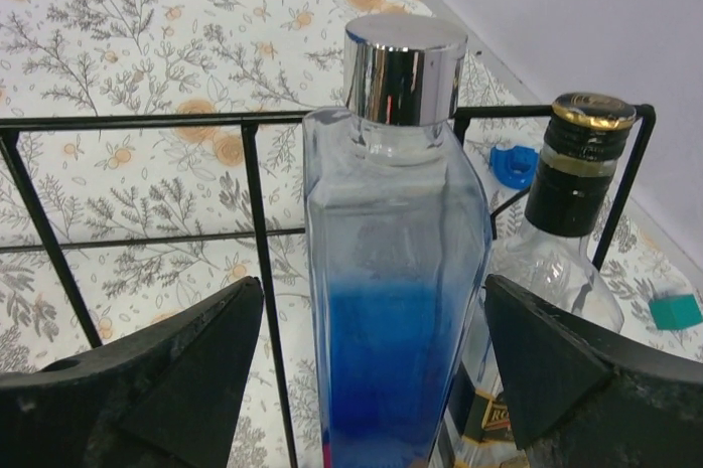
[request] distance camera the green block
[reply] 36.8 centimetres.
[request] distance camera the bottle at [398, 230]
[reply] 13.3 centimetres.
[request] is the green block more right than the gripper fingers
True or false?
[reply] True.
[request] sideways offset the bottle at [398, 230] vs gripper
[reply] Right by 0.8 centimetres.
